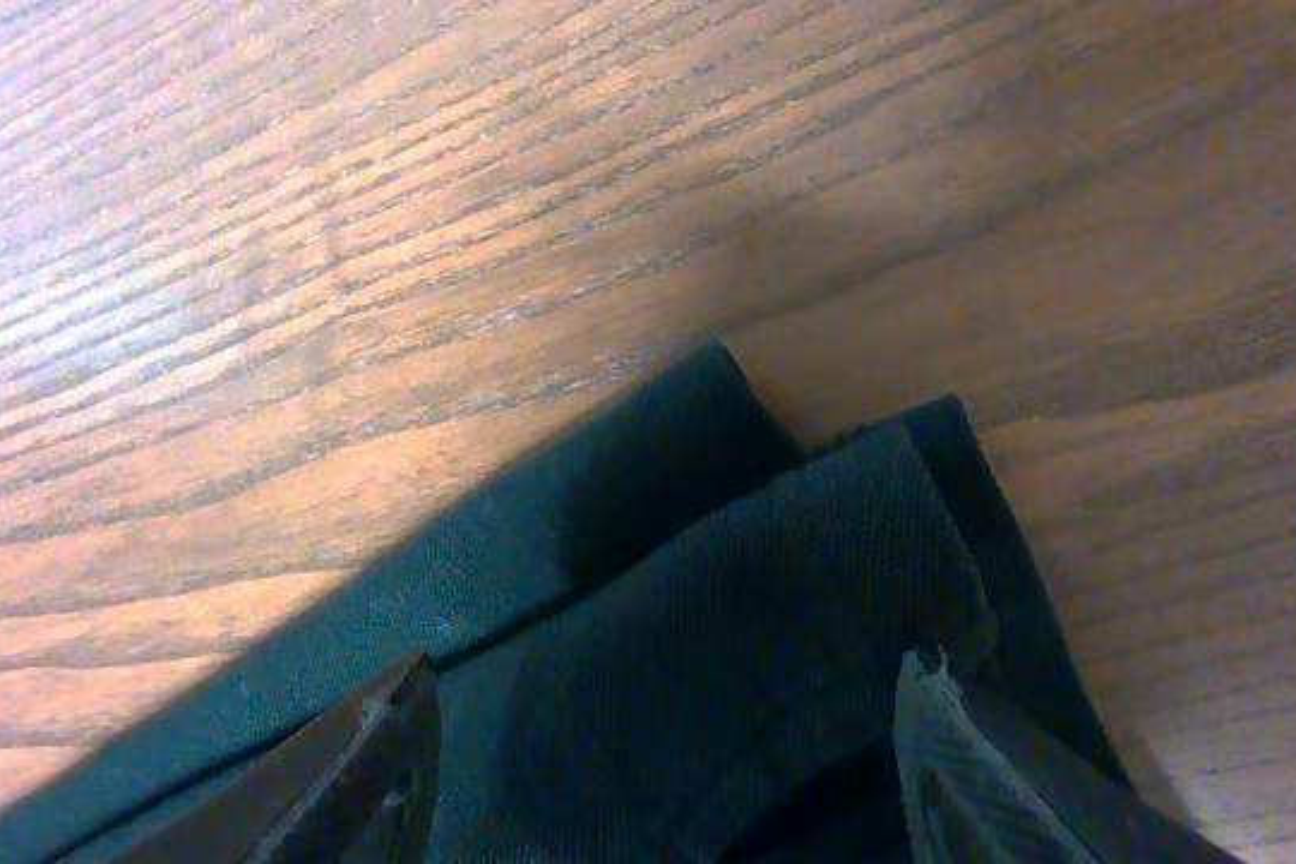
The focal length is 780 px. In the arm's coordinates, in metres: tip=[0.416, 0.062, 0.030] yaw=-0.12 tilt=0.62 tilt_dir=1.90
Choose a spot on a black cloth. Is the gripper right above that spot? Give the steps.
Black cloth: at (666, 603)
Going straight down, the gripper lands at: (705, 681)
Gap right in the picture ≈ -0.006 m
Gap up in the picture ≈ 0.010 m
Picture right, in the arm's axes = (cos(yaw), sin(yaw)) = (cos(-0.12), sin(-0.12)) = (0.993, -0.120)
Picture up, in the arm's axes = (-sin(yaw), cos(yaw)) = (0.120, 0.993)
Move = gap right · picture right + gap up · picture up = -0.006 · (0.993, -0.120) + 0.010 · (0.120, 0.993) = (-0.005, 0.011) m
New position = tip + move = (0.416, 0.062) + (-0.005, 0.011) = (0.411, 0.073) m
Distance to move = √((-0.005)² + 0.011²) = 0.012 m
Lined up (within 0.02 m)? 0.012 < 0.02, so yes
